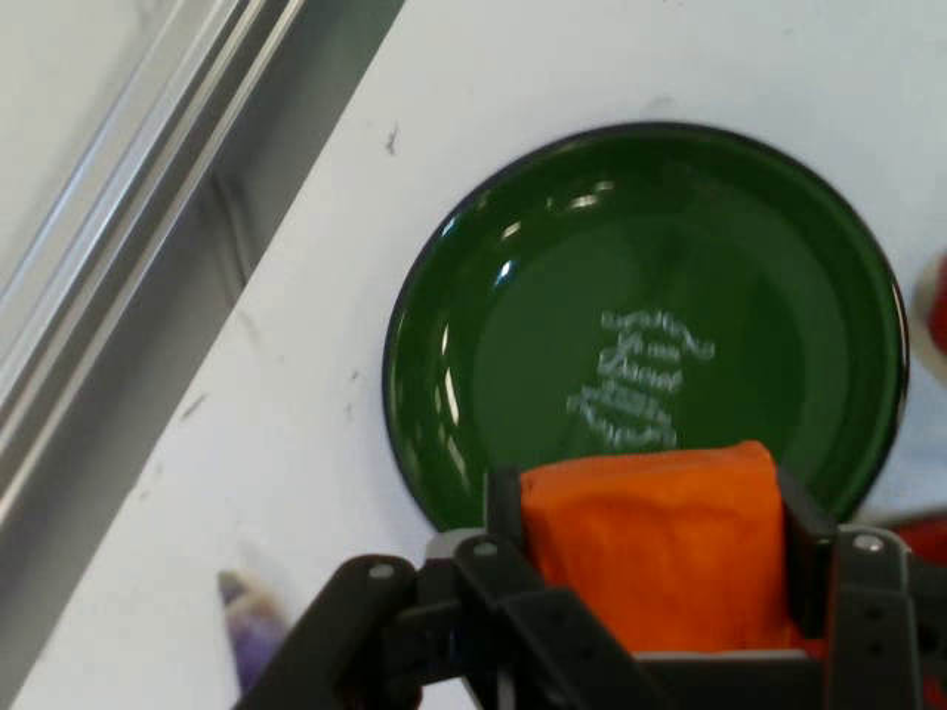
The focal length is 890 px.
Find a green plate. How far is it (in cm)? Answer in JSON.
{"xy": [653, 312], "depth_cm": 41.6}
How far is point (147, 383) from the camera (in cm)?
69.0
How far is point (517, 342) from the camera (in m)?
0.44
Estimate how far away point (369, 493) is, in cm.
44.8
